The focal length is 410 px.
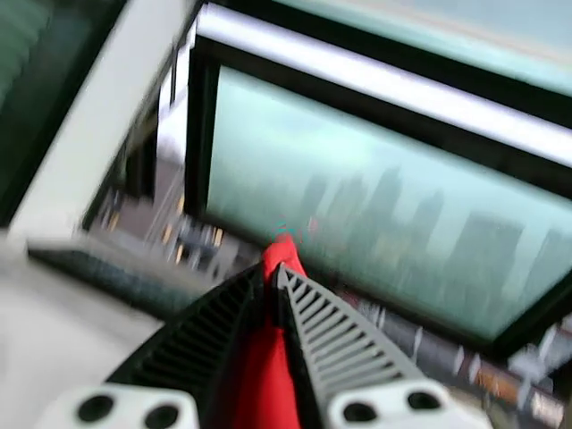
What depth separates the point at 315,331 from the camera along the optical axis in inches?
3.83

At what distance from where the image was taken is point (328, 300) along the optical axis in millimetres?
109

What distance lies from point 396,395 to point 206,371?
0.039 m

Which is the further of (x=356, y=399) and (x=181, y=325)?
(x=181, y=325)

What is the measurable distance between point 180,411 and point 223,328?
1.37 inches

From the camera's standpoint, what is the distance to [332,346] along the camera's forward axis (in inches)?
3.63

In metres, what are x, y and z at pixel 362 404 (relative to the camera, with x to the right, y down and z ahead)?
(0.015, 0.034, 0.073)

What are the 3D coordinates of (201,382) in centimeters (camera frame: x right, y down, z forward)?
(-1.6, 3.5, 8.4)

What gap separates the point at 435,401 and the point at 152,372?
0.056m

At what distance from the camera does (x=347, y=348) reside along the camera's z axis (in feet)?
0.301

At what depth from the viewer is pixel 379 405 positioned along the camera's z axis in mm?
71

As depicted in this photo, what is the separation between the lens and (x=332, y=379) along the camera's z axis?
8.3 cm

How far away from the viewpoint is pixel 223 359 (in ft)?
0.299

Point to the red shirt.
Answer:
(263, 374)

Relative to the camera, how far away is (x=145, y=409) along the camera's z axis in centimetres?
6.9
